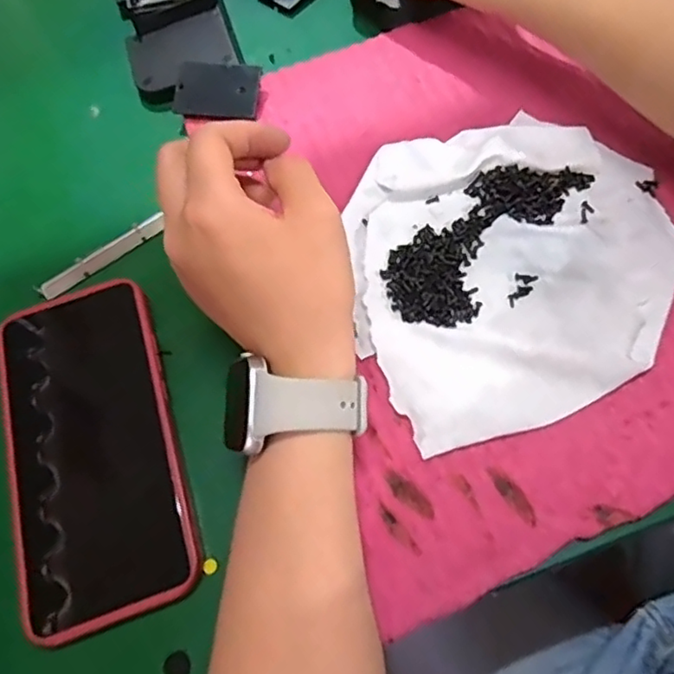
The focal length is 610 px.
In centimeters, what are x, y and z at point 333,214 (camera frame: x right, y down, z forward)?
(-0.1, -5.3, 25.7)

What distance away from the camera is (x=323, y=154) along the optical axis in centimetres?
36.8

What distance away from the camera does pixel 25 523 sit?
0.307m

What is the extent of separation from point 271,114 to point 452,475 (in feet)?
0.810

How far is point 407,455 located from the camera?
0.301m

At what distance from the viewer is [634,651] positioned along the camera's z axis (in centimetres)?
45.1

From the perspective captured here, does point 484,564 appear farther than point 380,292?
No

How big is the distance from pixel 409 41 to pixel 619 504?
1.015ft

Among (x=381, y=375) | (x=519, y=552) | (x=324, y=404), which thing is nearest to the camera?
(x=324, y=404)

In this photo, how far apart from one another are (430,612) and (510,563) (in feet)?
0.135

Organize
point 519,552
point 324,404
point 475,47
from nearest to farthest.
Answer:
point 324,404 < point 519,552 < point 475,47

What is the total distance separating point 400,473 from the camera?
299 millimetres

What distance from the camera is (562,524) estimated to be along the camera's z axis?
0.286 meters

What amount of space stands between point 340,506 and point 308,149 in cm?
21.7

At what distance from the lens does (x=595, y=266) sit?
1.051 ft

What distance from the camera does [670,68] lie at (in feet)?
0.935

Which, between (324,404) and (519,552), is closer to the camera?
(324,404)

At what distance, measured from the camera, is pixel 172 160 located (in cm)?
26.6

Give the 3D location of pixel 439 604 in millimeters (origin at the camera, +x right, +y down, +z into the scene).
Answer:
(45, 115, 279)

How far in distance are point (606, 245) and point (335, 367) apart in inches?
6.78

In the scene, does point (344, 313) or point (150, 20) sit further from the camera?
point (150, 20)

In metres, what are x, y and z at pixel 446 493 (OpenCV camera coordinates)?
(0.052, 0.072, 0.294)

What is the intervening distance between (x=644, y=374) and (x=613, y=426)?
0.030 meters
